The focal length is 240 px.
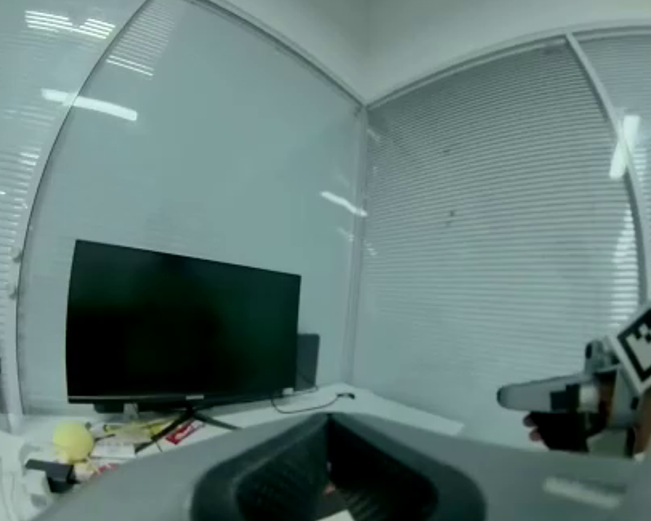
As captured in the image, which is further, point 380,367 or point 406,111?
point 406,111

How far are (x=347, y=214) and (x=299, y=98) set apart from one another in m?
0.584

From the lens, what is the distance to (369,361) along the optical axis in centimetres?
102.5

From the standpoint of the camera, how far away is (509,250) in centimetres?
73.0

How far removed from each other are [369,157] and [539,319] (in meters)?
1.075

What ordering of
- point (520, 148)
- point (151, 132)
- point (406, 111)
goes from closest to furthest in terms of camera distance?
point (151, 132) < point (520, 148) < point (406, 111)

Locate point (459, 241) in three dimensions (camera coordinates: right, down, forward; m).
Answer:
(0.507, -0.083, 0.866)

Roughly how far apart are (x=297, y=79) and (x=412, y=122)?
584 millimetres

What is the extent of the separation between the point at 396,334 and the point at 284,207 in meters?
0.689

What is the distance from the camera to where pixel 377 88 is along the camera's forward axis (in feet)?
4.231

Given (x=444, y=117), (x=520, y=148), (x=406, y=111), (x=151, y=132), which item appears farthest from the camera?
(x=406, y=111)

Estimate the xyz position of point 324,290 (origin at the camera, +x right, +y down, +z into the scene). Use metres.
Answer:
(-0.003, 0.132, 1.046)

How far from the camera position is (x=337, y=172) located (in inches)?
45.59

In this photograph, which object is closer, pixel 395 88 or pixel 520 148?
pixel 520 148

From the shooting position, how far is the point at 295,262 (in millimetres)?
950

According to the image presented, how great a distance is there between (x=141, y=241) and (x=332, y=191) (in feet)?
2.660

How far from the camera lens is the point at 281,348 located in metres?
0.673

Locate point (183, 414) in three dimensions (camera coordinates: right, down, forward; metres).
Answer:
(-0.386, 0.407, 0.511)

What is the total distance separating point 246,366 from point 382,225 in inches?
33.65

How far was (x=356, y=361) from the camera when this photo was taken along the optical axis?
1074 millimetres

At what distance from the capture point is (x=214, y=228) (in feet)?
2.408

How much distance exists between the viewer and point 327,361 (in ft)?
3.393

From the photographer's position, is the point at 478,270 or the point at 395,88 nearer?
the point at 478,270
